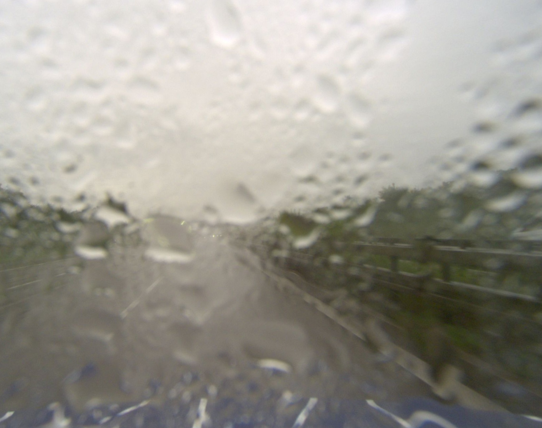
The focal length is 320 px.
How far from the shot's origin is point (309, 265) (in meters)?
10.1

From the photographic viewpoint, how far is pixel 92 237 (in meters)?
42.3

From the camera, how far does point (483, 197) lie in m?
41.1

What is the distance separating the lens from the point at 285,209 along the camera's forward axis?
44.4 ft

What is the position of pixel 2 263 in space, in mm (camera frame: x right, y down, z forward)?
(-17795, 3212, 18124)

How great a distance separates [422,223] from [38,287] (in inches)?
1737

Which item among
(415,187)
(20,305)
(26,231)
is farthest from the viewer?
(415,187)

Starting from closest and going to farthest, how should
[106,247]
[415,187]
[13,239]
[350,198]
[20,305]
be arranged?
[20,305] → [13,239] → [106,247] → [415,187] → [350,198]

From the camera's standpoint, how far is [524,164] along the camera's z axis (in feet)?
118

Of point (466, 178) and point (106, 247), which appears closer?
point (106, 247)

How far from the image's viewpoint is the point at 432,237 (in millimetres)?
36927

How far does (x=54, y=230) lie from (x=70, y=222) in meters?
5.94

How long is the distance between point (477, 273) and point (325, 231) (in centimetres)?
981

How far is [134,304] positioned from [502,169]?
130 ft

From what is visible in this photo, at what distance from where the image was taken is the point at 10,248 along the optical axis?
79.1 ft

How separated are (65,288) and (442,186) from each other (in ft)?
152

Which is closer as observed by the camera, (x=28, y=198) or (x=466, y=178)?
(x=28, y=198)

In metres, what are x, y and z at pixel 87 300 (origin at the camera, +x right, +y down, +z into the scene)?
(-4.77, 2.23, 7.48)

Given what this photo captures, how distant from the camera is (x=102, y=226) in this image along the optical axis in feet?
183

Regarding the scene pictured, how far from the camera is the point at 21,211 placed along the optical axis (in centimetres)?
2956

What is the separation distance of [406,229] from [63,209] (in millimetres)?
45163

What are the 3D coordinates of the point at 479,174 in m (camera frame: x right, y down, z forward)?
(21.42, -3.93, 40.63)

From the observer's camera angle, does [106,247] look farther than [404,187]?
No
